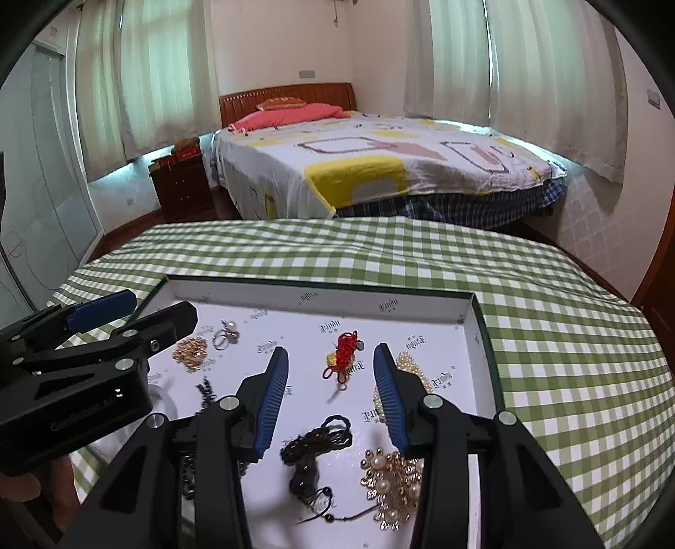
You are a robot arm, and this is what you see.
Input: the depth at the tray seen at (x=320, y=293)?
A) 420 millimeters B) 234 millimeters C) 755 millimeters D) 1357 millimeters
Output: B
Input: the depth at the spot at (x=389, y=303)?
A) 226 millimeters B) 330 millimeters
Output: A
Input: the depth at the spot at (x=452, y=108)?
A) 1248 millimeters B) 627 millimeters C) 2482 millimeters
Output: A
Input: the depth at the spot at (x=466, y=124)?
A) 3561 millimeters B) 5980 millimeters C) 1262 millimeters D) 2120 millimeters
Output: C
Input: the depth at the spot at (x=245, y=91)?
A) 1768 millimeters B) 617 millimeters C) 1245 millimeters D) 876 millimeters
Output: A
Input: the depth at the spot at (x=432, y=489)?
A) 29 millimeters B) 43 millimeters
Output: B
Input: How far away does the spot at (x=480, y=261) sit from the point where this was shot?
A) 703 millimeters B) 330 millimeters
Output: B
